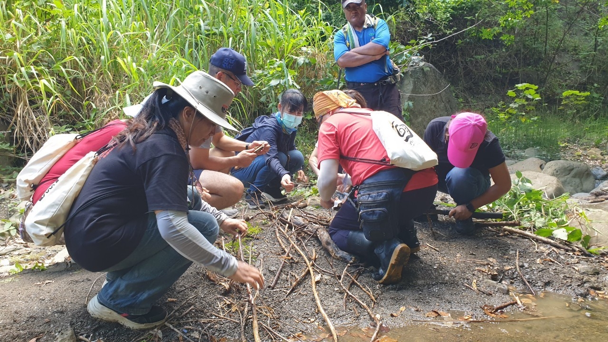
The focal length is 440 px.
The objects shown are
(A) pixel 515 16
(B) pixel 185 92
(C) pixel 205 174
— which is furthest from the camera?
(A) pixel 515 16

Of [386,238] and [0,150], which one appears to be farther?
[0,150]

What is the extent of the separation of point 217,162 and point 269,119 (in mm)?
1018

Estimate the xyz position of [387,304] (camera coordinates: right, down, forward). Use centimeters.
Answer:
(50, 80, 264)

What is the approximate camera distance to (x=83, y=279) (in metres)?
2.72

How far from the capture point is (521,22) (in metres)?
9.70

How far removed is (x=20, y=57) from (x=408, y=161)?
428cm

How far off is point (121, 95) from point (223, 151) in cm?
178

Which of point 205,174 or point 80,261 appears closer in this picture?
point 80,261

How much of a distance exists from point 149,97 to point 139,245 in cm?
70

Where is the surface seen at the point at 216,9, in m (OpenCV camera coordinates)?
(-1.12, -2.05, 5.61)

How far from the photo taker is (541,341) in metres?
2.29

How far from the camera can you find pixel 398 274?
2.73 meters

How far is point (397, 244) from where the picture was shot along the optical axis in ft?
8.78

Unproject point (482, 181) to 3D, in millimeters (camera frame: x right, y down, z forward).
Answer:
(1361, 78, 3361)

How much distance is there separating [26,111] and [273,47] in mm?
2968

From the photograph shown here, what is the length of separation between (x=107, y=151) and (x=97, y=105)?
128 inches

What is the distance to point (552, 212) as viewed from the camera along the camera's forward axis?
12.5 ft

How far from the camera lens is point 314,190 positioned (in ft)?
15.1

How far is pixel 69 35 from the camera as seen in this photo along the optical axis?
4895 mm

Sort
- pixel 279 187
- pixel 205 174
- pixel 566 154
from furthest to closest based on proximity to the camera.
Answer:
pixel 566 154
pixel 279 187
pixel 205 174

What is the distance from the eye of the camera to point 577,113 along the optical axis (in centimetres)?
970
